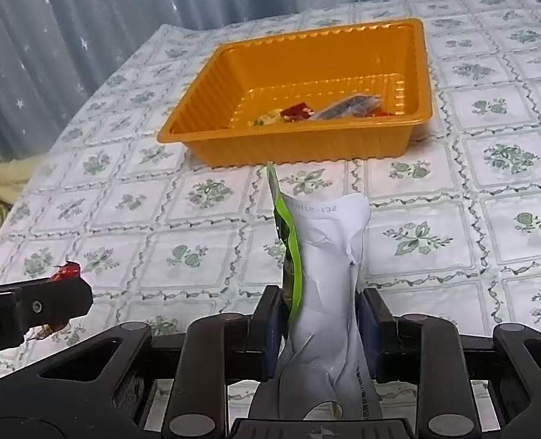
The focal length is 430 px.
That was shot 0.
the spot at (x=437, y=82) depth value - 49 cm
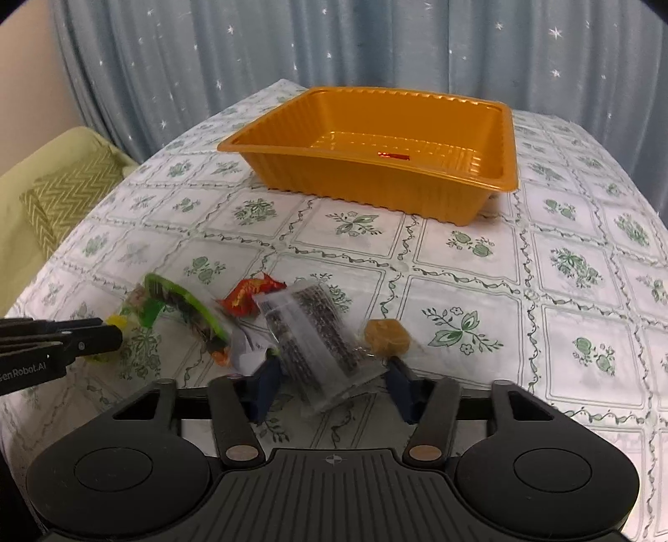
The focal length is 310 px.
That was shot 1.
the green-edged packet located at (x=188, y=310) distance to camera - 17 cm
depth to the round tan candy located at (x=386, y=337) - 15 cm
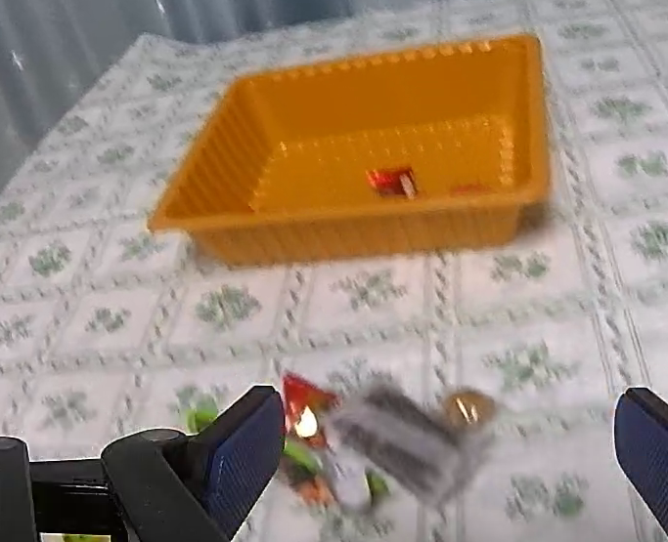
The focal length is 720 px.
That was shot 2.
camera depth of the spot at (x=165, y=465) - 9 cm
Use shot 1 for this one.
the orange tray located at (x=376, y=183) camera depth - 25 cm
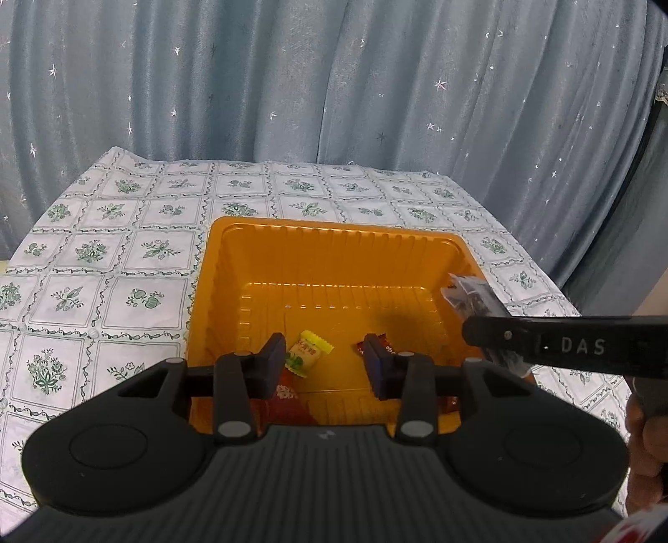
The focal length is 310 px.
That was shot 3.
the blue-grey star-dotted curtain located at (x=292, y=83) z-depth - 51 cm
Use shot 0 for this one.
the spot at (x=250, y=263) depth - 37 cm
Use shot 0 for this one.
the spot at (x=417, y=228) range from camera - 34 cm
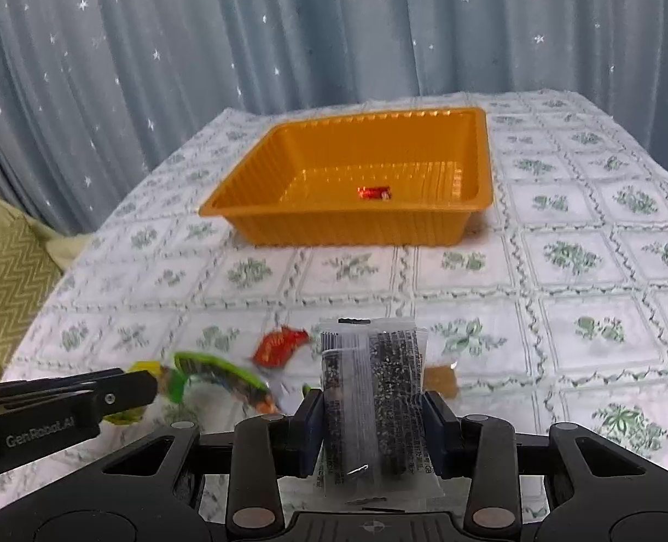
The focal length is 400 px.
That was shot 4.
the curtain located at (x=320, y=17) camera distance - 77 cm
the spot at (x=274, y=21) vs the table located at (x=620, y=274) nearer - The table located at (x=620, y=274)
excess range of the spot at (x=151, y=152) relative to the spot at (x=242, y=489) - 91 cm
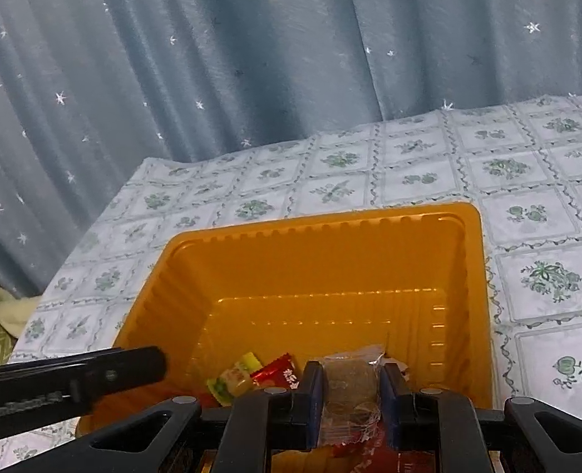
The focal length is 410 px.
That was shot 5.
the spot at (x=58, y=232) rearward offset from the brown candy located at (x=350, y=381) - 81 cm
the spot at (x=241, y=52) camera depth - 66 cm
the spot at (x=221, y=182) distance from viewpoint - 61 cm
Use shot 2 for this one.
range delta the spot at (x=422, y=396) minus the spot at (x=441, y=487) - 6 cm
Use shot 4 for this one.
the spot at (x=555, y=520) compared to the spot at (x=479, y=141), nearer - The spot at (x=555, y=520)
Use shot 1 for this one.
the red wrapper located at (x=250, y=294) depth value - 20 cm
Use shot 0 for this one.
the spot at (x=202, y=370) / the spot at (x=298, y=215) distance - 8 cm
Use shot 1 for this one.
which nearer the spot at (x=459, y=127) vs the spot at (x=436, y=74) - The spot at (x=459, y=127)
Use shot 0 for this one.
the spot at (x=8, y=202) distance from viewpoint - 116 cm
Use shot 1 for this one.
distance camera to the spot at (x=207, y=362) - 18 cm
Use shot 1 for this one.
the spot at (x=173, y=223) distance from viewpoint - 30 cm
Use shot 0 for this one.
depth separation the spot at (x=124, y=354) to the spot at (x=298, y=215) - 6 cm
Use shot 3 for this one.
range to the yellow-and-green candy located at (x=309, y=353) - 26 cm
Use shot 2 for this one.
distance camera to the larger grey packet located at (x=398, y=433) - 36 cm
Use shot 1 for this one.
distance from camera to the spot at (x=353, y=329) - 19 cm
